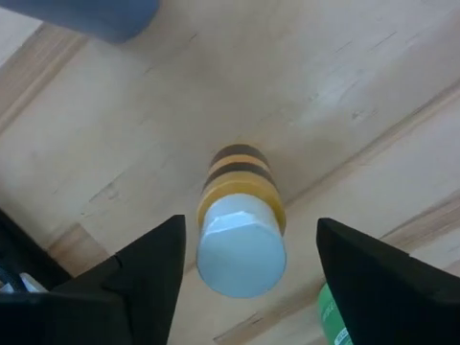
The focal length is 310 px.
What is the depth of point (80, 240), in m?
0.20
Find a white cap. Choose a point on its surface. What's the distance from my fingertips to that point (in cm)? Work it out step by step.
Where the fingertips would meet: at (252, 229), depth ≈ 11.0 cm
White cap: at (241, 249), depth ≈ 8.9 cm
Ahead = object depth - fingertip depth = 8.9 - 11.0 = -2.1 cm
Right of the fingertips ≈ -0.5 cm
Down from the fingertips ≈ 0.2 cm
Straight-line distance = √(ahead² + right² + down²) = √((-2.1)² + (-0.5)² + 0.2²) = 2.2 cm
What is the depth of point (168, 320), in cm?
8.7
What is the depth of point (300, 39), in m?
0.16
